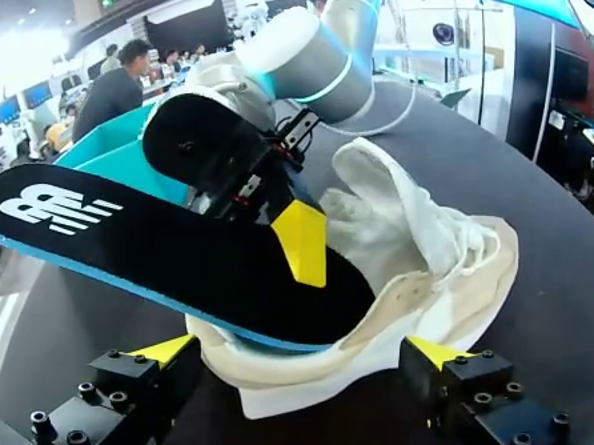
From the lens, the insole seen at (147, 241) is about 0.10 m away.
Along the camera's viewing axis, the point at (225, 83) is 0.24 m out.
Of the point at (245, 101) and the point at (179, 189), the one farther from the camera is the point at (179, 189).
Between the point at (520, 75) and the point at (163, 13), the greater distance from the camera belongs to the point at (163, 13).
